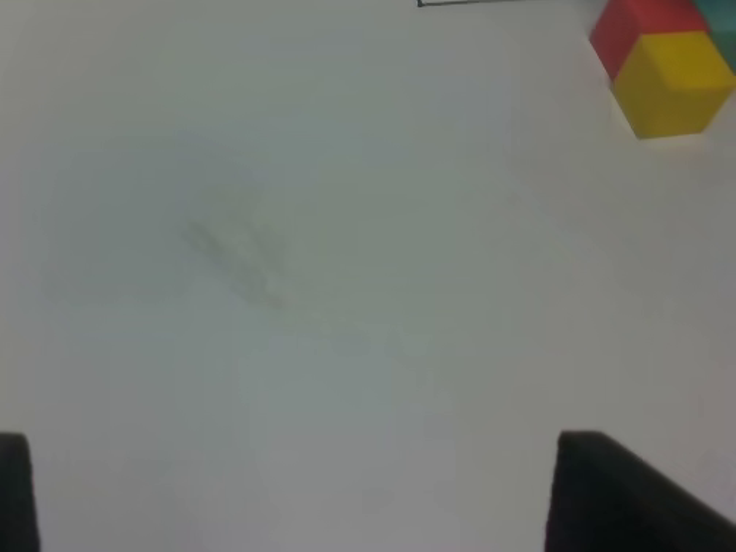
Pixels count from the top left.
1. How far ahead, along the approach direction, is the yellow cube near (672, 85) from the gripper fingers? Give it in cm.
31.3 cm
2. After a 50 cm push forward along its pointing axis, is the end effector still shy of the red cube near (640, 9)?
No
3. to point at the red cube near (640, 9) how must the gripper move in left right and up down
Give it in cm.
Right: 17.8 cm, up: 1.0 cm
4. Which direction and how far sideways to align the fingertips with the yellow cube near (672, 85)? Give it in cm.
Right: 18.4 cm
